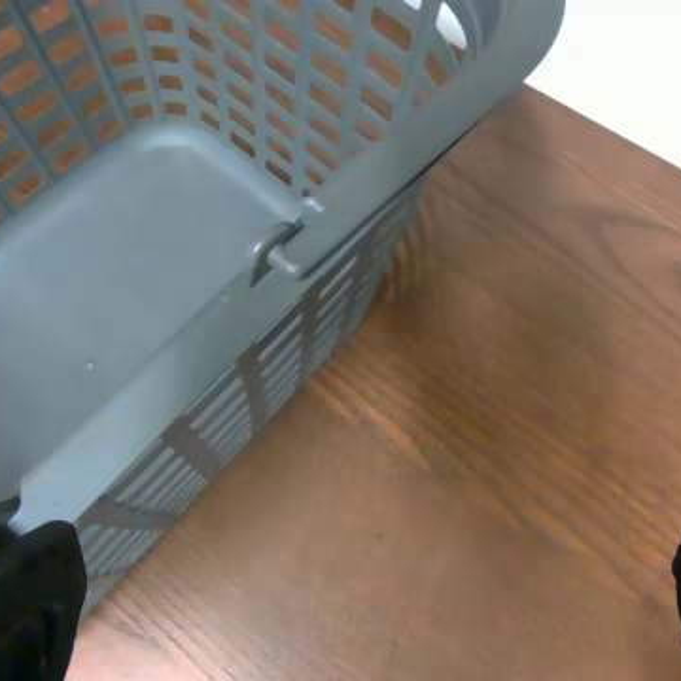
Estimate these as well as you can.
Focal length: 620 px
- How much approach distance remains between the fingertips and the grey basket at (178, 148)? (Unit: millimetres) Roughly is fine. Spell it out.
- Four hundred eighteen millimetres.
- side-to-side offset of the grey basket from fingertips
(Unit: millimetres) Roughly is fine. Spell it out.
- Left one hundred fifty-two millimetres.
